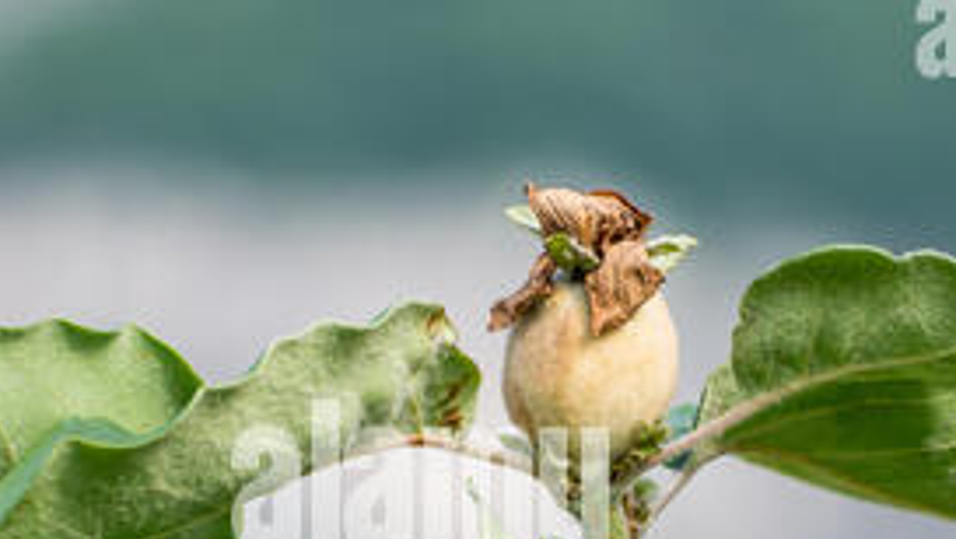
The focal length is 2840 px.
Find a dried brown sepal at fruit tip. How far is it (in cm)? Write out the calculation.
Location: (597, 236)
Edge pixels: (488, 327), (649, 215)
Apparent span = √((649 − 488)² + (327 − 215)²) = 196 px
Real span ≈ 2.6 cm
Distance = focal length × real span / apparent span = 2840 × 2.6 / 196 = 37.7 cm
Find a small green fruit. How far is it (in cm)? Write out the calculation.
Location: (590, 369)
Edge pixels: (506, 372), (677, 369)
Apparent span = √((677 − 506)² + (372 − 369)²) = 171 px
Real span ≈ 2.2 cm
Distance = focal length × real span / apparent span = 2840 × 2.2 / 171 = 36.5 cm
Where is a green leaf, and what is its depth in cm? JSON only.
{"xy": [215, 446], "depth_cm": 33.6}
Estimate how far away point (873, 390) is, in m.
0.373
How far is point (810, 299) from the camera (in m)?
0.365
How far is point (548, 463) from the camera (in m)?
0.377
